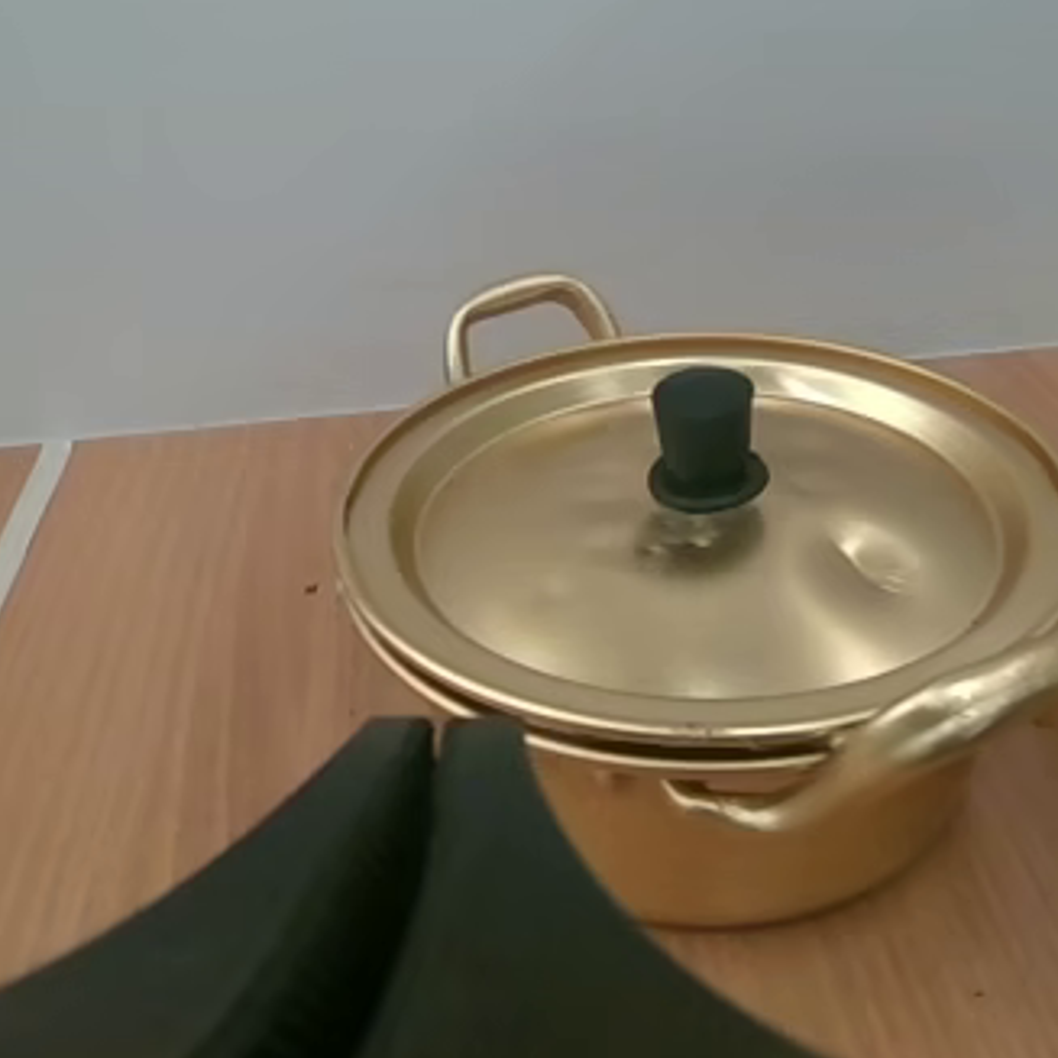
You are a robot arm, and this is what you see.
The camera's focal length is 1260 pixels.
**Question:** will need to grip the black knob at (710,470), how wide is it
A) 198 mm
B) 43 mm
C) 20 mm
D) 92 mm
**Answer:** C

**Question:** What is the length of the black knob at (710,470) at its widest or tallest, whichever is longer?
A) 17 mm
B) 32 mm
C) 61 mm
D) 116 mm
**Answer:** B

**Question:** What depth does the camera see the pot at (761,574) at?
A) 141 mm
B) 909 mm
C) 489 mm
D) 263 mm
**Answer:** D

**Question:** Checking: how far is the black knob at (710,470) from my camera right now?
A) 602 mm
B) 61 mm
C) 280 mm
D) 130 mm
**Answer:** C

